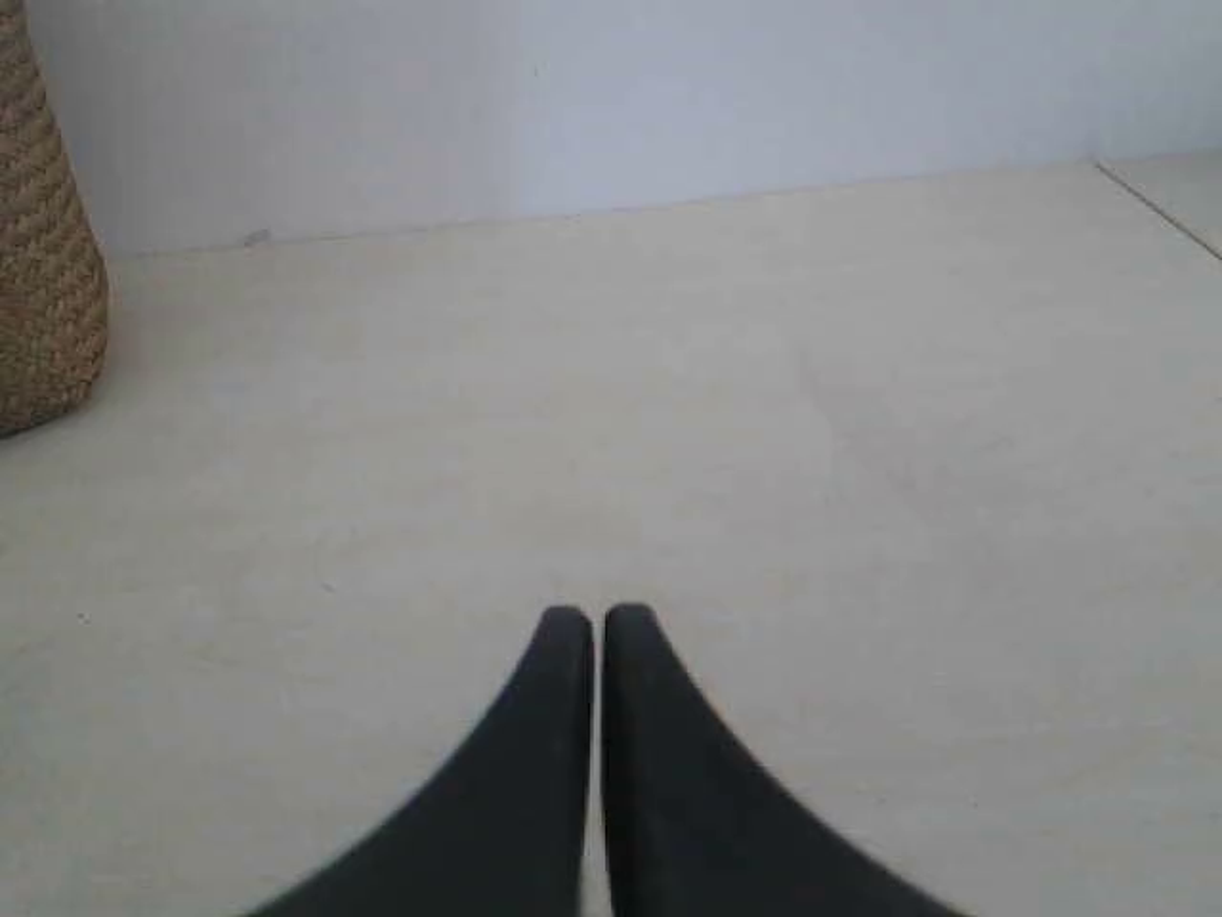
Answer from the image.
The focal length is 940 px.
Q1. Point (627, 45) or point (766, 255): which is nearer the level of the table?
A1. point (766, 255)

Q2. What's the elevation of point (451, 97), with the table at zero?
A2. about 8.9 centimetres

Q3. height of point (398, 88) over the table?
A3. about 9.8 centimetres

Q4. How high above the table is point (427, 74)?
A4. about 10.5 centimetres

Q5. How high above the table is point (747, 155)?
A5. about 2.9 centimetres

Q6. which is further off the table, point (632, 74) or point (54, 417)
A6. point (632, 74)

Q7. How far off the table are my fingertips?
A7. about 17.1 centimetres

